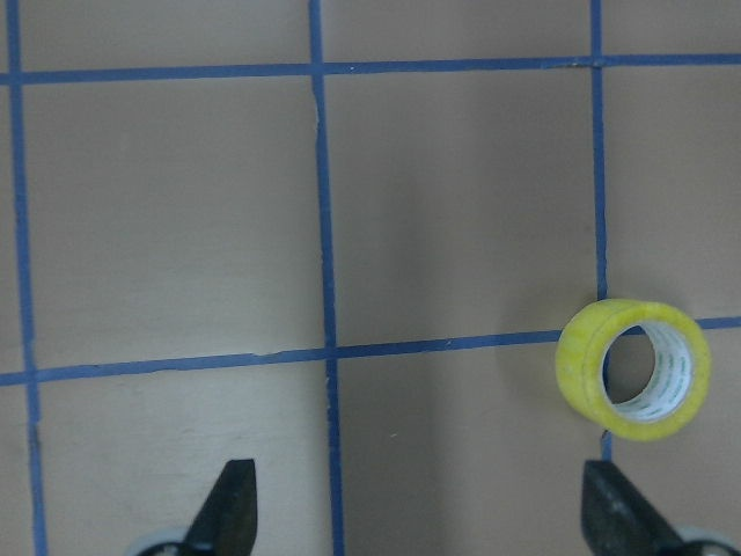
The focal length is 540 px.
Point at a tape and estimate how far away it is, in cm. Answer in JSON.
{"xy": [673, 396], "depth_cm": 44.7}
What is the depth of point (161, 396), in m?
0.445
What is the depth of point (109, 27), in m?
0.430
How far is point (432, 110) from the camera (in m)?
0.457
